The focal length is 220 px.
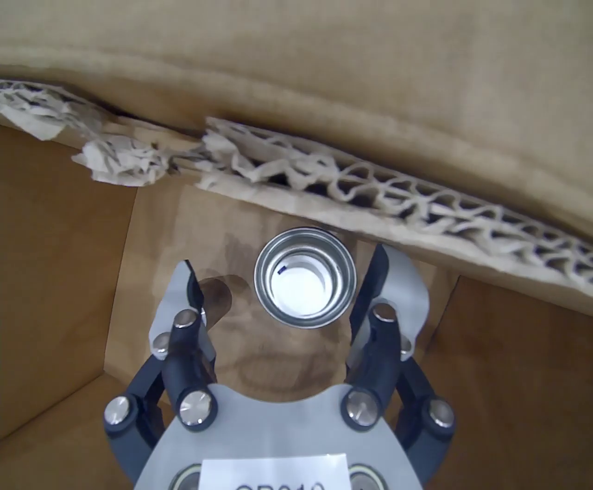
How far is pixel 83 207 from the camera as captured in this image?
156mm

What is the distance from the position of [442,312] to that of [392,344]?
0.14 metres

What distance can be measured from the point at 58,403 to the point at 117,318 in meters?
0.08

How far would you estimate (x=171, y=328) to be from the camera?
8.4 cm

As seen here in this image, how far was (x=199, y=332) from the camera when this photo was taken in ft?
0.28

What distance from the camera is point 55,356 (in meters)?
0.17

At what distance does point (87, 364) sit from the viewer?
202 millimetres

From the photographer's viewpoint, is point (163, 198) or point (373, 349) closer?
point (373, 349)

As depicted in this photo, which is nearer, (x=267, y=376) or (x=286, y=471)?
(x=286, y=471)

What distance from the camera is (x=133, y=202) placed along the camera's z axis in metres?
0.20

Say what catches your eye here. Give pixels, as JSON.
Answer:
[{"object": "can", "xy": [305, 278]}]

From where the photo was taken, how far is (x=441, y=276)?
0.572 ft

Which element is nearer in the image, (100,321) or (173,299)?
(173,299)

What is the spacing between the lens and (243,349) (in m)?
0.20

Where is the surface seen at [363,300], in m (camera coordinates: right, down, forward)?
(0.031, 0.025, 0.097)

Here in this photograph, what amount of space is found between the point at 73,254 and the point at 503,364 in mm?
293

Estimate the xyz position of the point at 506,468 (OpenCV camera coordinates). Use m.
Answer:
(0.105, 0.109, 0.093)

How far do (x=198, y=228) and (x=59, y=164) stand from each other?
10.0 cm
